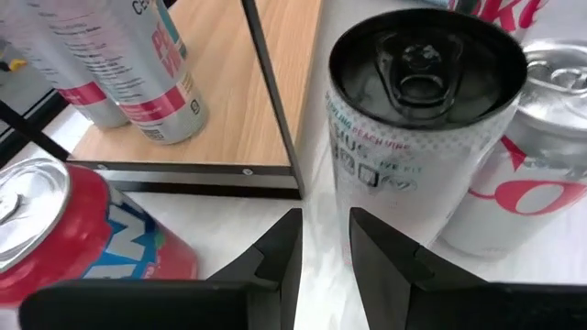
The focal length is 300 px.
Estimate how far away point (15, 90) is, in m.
0.379
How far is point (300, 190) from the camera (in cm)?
23.2
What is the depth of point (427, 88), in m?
0.081
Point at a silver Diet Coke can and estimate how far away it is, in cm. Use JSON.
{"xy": [528, 184], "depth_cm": 12.3}
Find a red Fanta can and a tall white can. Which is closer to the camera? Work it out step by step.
Red Fanta can: at (80, 234), depth ≈ 11.8 cm
Tall white can: at (113, 32), depth ≈ 16.1 cm
Compare the depths: 11.8 < 16.1
Answer: red Fanta can
